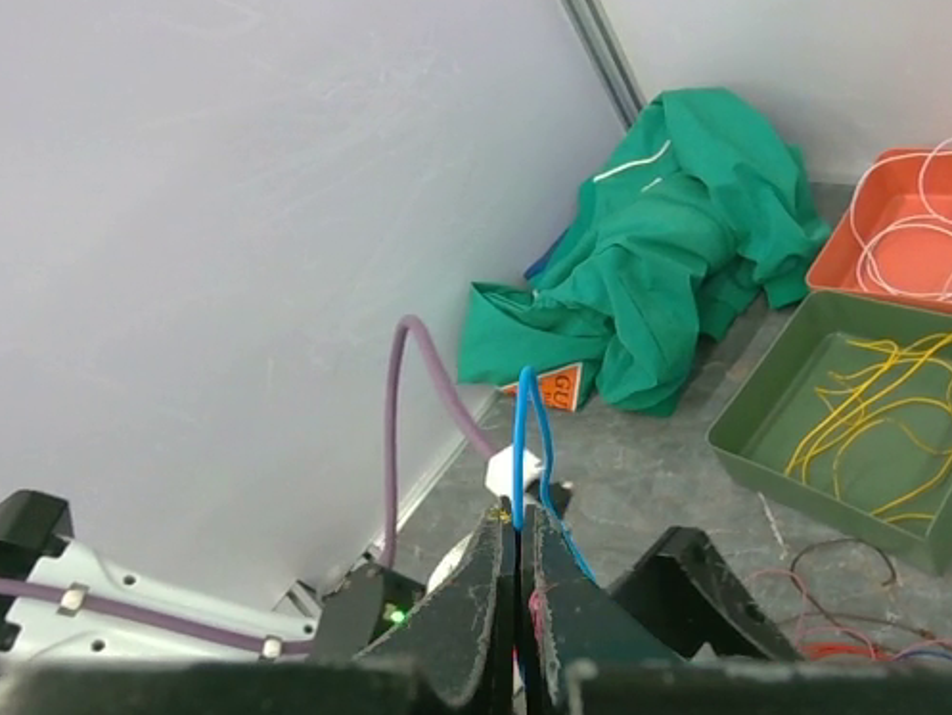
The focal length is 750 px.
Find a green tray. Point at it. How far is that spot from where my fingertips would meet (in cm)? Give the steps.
Where the fingertips would meet: pixel (521, 522), depth ≈ 14.9 cm
Green tray: pixel (757, 434), depth ≈ 67.4 cm
Ahead = object depth - fingertip depth = 67.4 - 14.9 = 52.5 cm
Right of the fingertips ≈ 20.6 cm
Down from the fingertips ≈ -0.6 cm
Distance = √(ahead² + right² + down²) = √(52.5² + 20.6² + (-0.6)²) = 56.4 cm
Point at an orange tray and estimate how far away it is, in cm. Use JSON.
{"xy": [920, 261], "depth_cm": 69.7}
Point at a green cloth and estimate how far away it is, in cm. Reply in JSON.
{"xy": [677, 238], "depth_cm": 69.1}
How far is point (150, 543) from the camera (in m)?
0.760
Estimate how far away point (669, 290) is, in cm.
69.1
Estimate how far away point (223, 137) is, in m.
0.691
